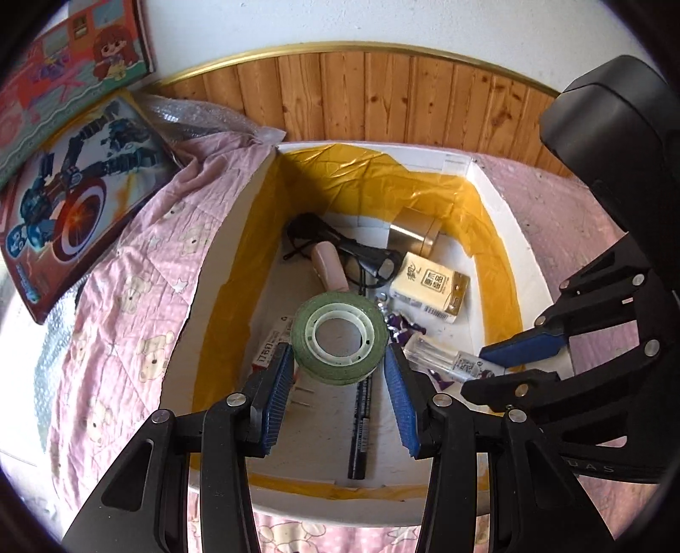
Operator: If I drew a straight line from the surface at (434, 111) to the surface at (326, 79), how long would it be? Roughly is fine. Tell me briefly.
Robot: Somewhere around 0.24 meters.
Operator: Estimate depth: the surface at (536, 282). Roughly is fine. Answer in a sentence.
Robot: I'd estimate 0.14 meters.
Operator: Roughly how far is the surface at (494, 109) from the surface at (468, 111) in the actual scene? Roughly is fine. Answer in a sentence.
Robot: They're about 0.07 meters apart.
